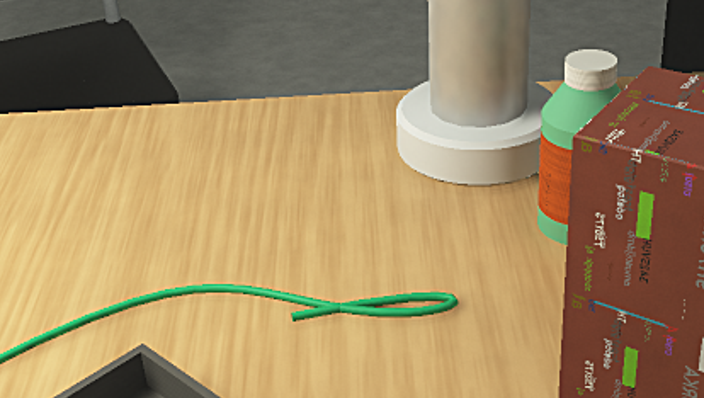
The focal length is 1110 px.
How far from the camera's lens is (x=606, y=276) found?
42.3 cm

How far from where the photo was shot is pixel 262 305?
26.22 inches

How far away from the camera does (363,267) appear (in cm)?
69.3

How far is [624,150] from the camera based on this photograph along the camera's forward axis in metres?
0.392

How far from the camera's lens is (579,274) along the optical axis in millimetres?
430

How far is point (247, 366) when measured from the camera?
61.9 cm

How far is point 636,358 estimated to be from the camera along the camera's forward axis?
0.432 m

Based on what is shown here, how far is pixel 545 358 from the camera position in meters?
0.612

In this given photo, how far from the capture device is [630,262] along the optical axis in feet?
1.356
